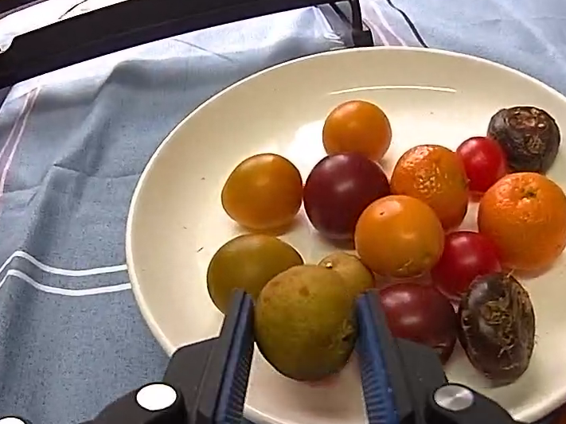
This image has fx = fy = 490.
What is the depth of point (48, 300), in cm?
23.0
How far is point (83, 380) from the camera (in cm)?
20.0
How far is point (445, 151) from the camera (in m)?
0.221
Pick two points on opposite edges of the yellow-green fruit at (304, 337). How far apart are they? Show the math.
Physical size ≈ 2.8 cm
Opposite edges: (303, 381), (308, 265)
Size in the image = √((308 - 303)² + (381 - 265)²) = 116 px
